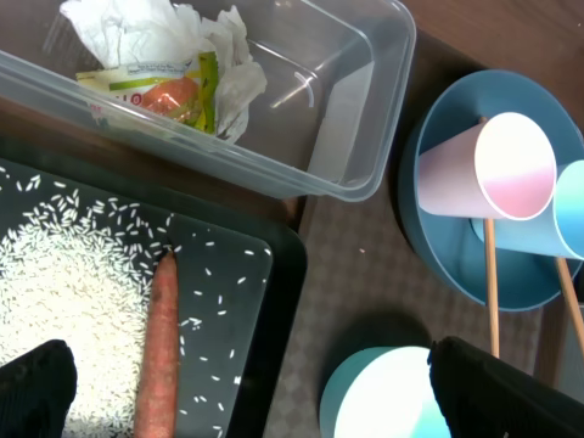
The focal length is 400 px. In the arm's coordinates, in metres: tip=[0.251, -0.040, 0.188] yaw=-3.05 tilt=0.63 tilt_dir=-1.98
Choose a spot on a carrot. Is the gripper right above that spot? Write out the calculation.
Carrot: at (156, 400)
Where the gripper would land: (159, 291)
Error right in the picture ≈ 0.000 m
Error up in the picture ≈ -0.068 m
Picture right, in the arm's axes = (cos(yaw), sin(yaw)) = (cos(-3.05), sin(-3.05)) = (-0.996, -0.091)
Picture up, in the arm's axes = (-sin(yaw), cos(yaw)) = (0.091, -0.996)
Move = error right · picture right + error up · picture up = 0.000 · (-0.996, -0.091) + (-0.068) · (0.091, -0.996) = (-0.006, 0.068) m
Target = tip + move = (0.251, -0.040) + (-0.006, 0.068) = (0.245, 0.028) m
Length of the move = √((-0.006)² + 0.068²) = 0.068 m
Lined up (within 0.02 m)? 0.068 ≥ 0.02, so no
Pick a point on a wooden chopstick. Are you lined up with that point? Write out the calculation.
Wooden chopstick: at (567, 286)
Where the gripper would land: (159, 291)
Error right in the picture ≈ 0.328 m
Error up in the picture ≈ 0.001 m
Picture right, in the arm's axes = (cos(yaw), sin(yaw)) = (cos(-3.05), sin(-3.05)) = (-0.996, -0.091)
Picture up, in the arm's axes = (-sin(yaw), cos(yaw)) = (0.091, -0.996)
Move = error right · picture right + error up · picture up = 0.328 · (-0.996, -0.091) + 0.001 · (0.091, -0.996) = (-0.327, -0.031) m
Target = tip + move = (0.251, -0.040) + (-0.327, -0.031) = (-0.076, -0.071) m
Length of the move = √((-0.327)² + (-0.031)²) = 0.328 m
Lined up (within 0.02 m)? 0.328 ≥ 0.02, so no
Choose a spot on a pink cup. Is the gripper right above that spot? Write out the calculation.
Pink cup: at (510, 168)
Where the gripper would land: (159, 291)
Error right in the picture ≈ 0.255 m
Error up in the picture ≈ 0.093 m
Picture right, in the arm's axes = (cos(yaw), sin(yaw)) = (cos(-3.05), sin(-3.05)) = (-0.996, -0.091)
Picture up, in the arm's axes = (-sin(yaw), cos(yaw)) = (0.091, -0.996)
Move = error right · picture right + error up · picture up = 0.255 · (-0.996, -0.091) + 0.093 · (0.091, -0.996) = (-0.246, -0.116) m
Target = tip + move = (0.251, -0.040) + (-0.246, -0.116) = (0.005, -0.156) m
Length of the move = √((-0.246)² + (-0.116)²) = 0.272 m
Lined up (within 0.02 m)? 0.272 ≥ 0.02, so no
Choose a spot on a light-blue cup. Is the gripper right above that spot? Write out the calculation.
Light-blue cup: at (572, 231)
Where the gripper would land: (159, 291)
Error right in the picture ≈ 0.319 m
Error up in the picture ≈ 0.046 m
Picture right, in the arm's axes = (cos(yaw), sin(yaw)) = (cos(-3.05), sin(-3.05)) = (-0.996, -0.091)
Picture up, in the arm's axes = (-sin(yaw), cos(yaw)) = (0.091, -0.996)
Move = error right · picture right + error up · picture up = 0.319 · (-0.996, -0.091) + 0.046 · (0.091, -0.996) = (-0.314, -0.075) m
Target = tip + move = (0.251, -0.040) + (-0.314, -0.075) = (-0.063, -0.115) m
Length of the move = √((-0.314)² + (-0.075)²) = 0.323 m
Lined up (within 0.02 m)? 0.323 ≥ 0.02, so no
